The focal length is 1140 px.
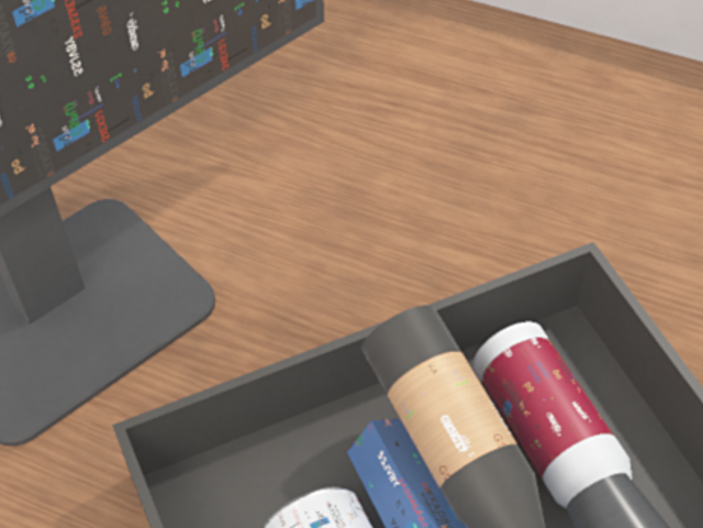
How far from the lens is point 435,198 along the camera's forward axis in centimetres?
104.3

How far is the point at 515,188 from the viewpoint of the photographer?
1.05m

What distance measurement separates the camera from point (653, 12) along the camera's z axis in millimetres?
1133

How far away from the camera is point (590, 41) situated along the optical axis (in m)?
1.17

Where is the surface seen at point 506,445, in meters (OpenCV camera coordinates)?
(0.103, 0.120, 0.753)

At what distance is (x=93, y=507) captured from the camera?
854 mm

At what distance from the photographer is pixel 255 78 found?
3.756 ft

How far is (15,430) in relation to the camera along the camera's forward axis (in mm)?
886

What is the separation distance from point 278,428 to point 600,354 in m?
0.27

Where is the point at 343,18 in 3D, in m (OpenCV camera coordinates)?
(-0.009, -0.253, 1.198)

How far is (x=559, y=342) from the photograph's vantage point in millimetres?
937

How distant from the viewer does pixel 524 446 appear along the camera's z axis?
0.84 meters

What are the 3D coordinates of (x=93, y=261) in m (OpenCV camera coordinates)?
(-0.224, -0.002, 0.990)
